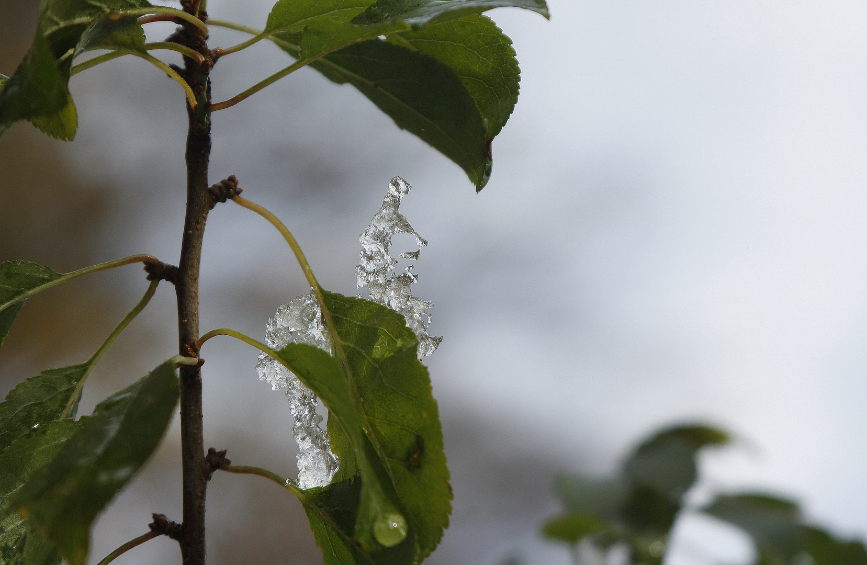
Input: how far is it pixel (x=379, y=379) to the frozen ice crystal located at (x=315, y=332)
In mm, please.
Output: 30 mm
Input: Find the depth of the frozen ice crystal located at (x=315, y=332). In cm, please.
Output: 19.5 cm
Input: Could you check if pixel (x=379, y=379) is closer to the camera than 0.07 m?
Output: nope
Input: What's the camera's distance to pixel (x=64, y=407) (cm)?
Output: 18.5 cm
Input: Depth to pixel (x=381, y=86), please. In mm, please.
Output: 178 mm
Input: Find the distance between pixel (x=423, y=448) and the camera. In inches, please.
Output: 6.5 in
